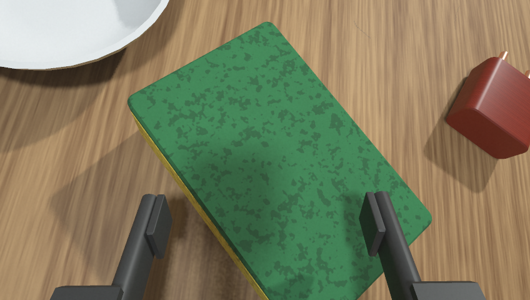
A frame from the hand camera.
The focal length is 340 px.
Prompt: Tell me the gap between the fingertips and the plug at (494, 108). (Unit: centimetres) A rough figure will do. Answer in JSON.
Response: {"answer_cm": 14}

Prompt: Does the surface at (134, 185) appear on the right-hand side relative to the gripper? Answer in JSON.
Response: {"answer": false}

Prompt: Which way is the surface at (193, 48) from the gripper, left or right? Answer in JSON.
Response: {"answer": "left"}

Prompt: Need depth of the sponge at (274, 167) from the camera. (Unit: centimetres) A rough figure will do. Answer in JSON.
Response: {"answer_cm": 13}

